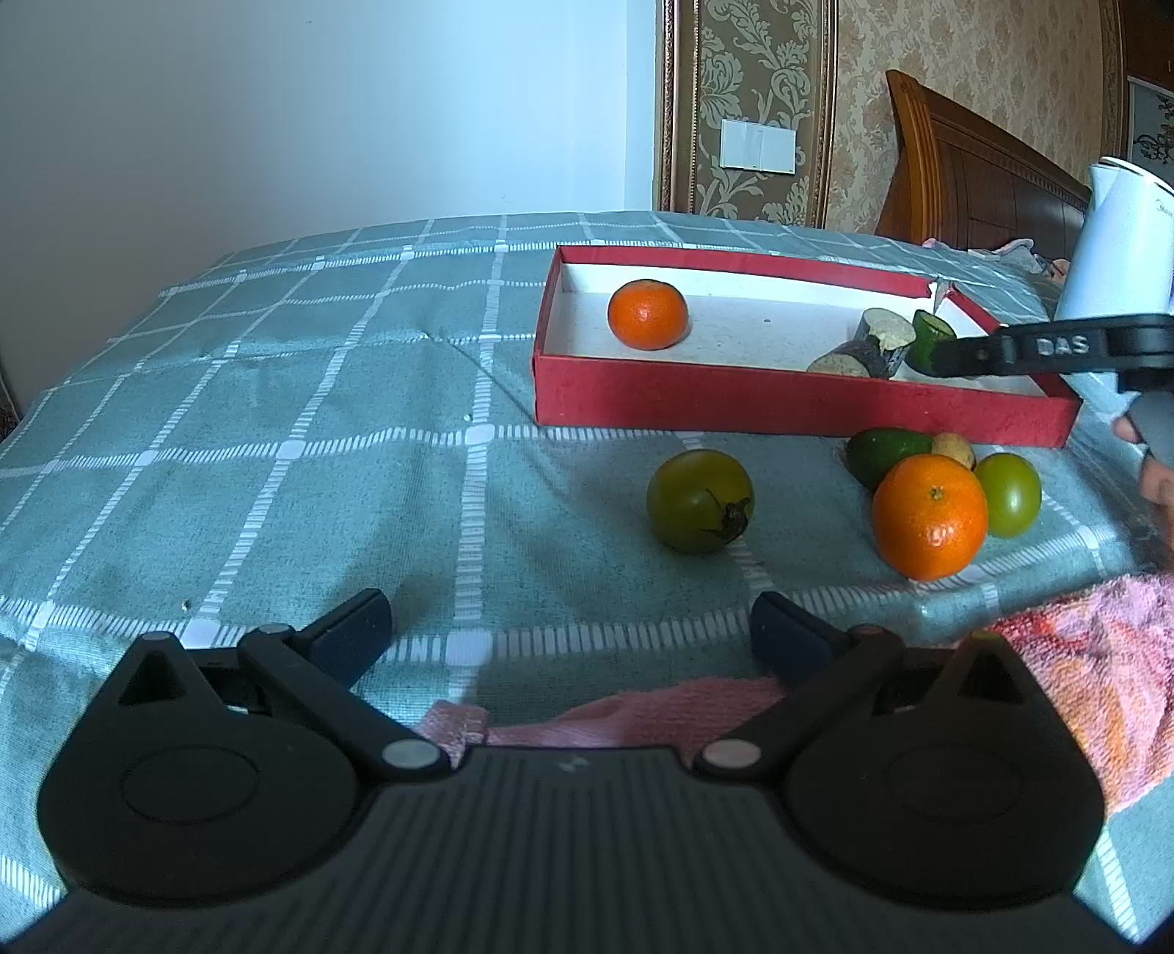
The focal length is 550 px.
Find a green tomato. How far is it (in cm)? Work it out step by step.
Position in the image: (698, 494)
Endpoints: (646, 501), (753, 501)
Span in the image = 753 − 646 = 107 px
Physical span ≈ 3.4 cm
Depth = focal length × physical span / span in the image = 550 × 3.4 / 107 = 17.5 cm
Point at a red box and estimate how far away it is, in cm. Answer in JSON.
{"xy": [588, 382], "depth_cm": 22.3}
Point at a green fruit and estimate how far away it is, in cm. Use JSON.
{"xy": [1009, 481], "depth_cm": 16.5}
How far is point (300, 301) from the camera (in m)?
0.392
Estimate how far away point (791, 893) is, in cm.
3.7
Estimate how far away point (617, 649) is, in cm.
14.9
